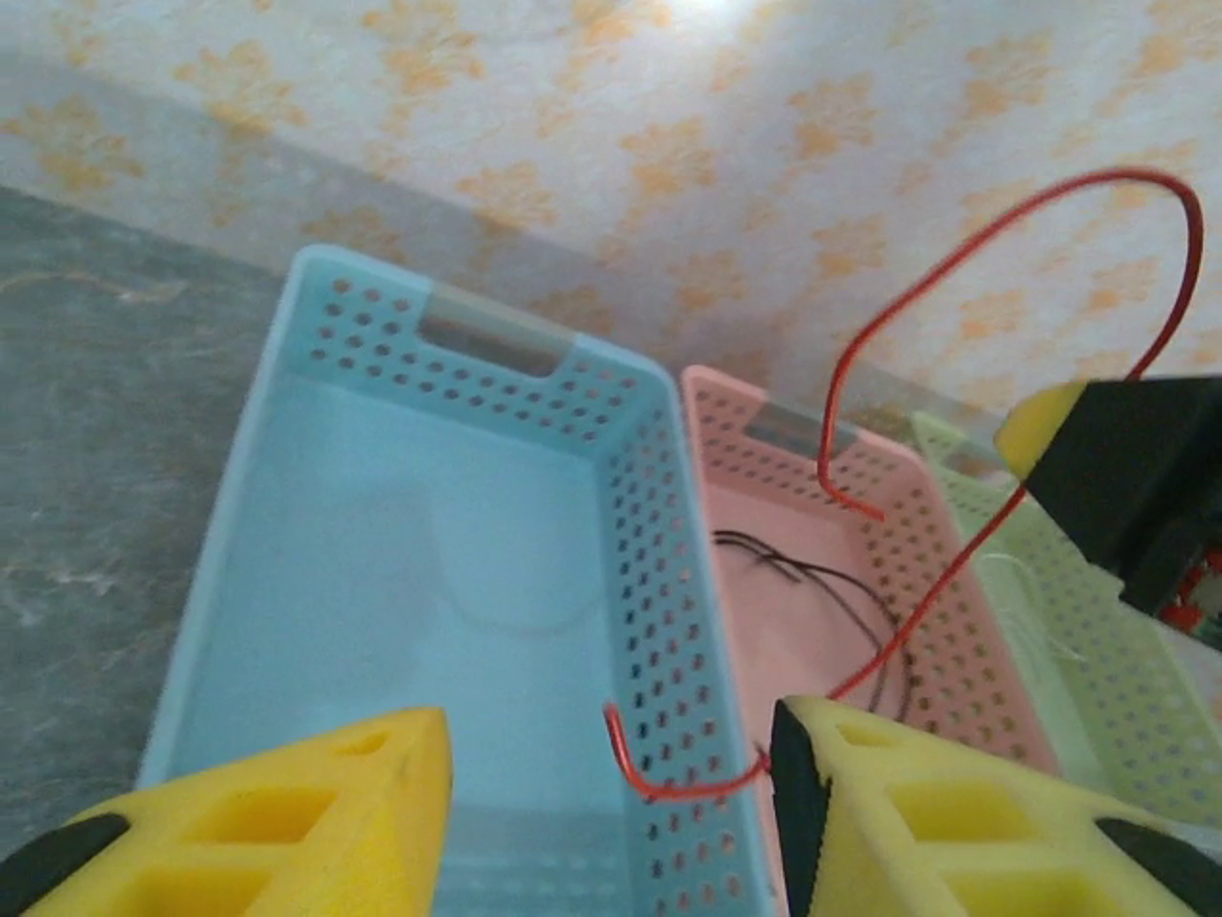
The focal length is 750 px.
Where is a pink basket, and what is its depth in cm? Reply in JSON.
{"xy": [795, 644], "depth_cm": 47.1}
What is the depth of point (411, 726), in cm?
8.2
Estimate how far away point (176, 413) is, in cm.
36.0
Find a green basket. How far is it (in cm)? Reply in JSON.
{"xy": [1131, 730], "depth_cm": 54.6}
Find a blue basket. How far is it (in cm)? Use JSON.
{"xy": [455, 526], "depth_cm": 39.7}
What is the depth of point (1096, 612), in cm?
59.4
